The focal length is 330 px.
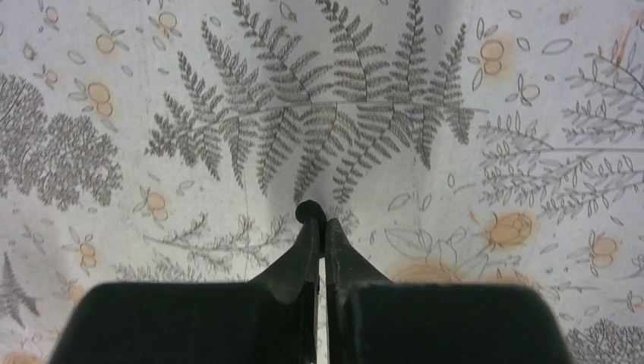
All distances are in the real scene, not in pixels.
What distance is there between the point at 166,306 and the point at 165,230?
16.8 centimetres

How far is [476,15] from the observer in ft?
0.425

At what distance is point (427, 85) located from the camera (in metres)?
0.141

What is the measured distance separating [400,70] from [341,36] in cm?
2.9

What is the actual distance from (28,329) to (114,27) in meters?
0.218

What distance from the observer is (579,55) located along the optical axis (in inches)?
5.12

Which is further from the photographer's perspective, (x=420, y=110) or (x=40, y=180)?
(x=40, y=180)

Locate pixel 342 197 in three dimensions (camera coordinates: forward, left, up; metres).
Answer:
(0.163, -0.008, -0.006)

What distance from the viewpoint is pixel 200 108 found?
15.7 centimetres

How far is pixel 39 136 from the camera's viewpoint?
0.172 meters

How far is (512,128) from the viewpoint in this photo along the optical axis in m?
0.142

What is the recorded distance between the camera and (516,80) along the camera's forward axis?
0.136 meters

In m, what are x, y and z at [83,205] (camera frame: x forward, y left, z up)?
(0.184, 0.137, -0.011)

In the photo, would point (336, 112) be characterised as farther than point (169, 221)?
No

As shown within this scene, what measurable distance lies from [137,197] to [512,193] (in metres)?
0.192

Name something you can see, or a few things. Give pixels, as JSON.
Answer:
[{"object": "tiny black earbud", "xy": [310, 211]}]

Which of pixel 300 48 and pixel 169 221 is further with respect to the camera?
pixel 169 221

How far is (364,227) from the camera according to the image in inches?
6.59
